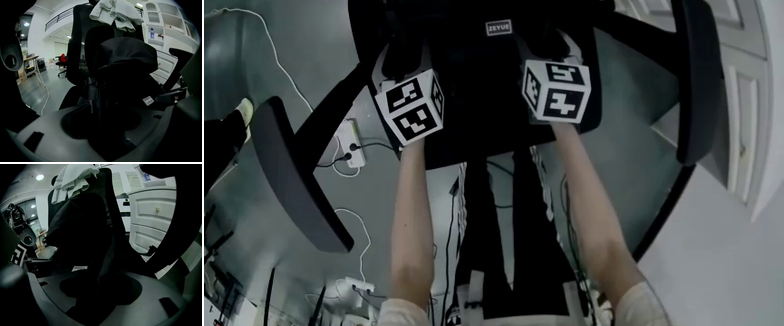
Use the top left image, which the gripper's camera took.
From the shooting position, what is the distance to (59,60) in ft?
3.42

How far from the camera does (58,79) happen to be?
1.12 metres

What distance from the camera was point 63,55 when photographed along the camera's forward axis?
40.52 inches

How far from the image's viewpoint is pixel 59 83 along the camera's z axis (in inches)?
37.64

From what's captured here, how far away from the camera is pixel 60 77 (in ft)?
4.13

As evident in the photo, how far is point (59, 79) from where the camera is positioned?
1.14 meters

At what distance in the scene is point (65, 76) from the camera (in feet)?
4.09
